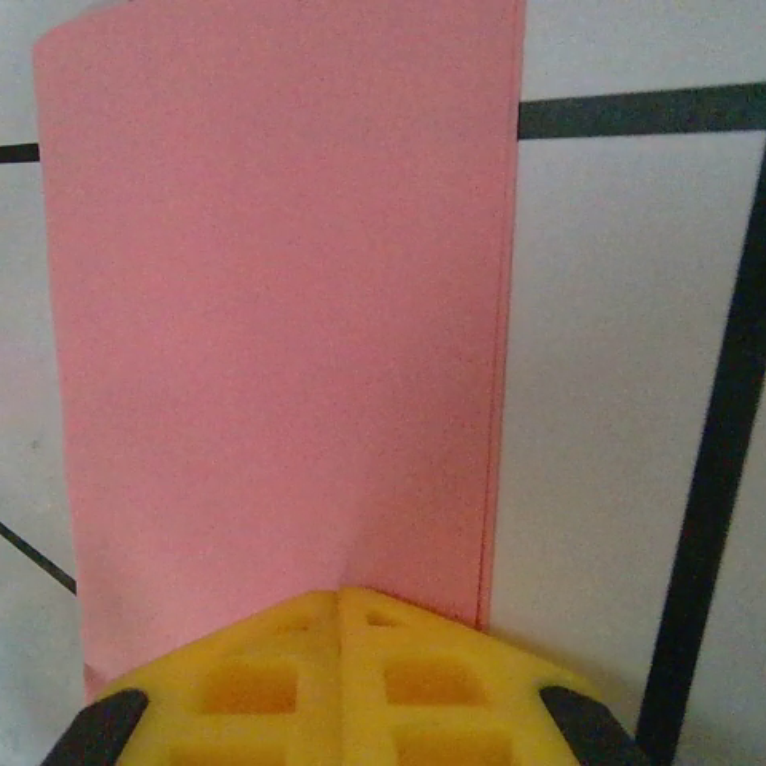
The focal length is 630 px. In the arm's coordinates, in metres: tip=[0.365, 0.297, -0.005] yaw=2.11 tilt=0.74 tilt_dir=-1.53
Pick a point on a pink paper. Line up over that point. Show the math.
Pink paper: pixel (280, 174)
Spot straight below the gripper: (340, 622)
Gap right in the picture ≈ -0.003 m
Gap up in the picture ≈ 0.063 m
Picture right, in the arm's axes = (cos(yaw), sin(yaw)) = (cos(2.11), sin(2.11)) = (-0.513, 0.858)
Picture up, in the arm's axes = (-sin(yaw), cos(yaw)) = (-0.858, -0.513)
Move = gap right · picture right + gap up · picture up = -0.003 · (-0.513, 0.858) + 0.063 · (-0.858, -0.513) = (-0.053, -0.035) m
New position = tip + move = (0.365, 0.297) + (-0.053, -0.035) = (0.312, 0.262) m
Distance to move = √((-0.053)² + (-0.035)²) = 0.064 m
Lined up to begin with (within 0.02 m)? 0.064 ≥ 0.02, so no
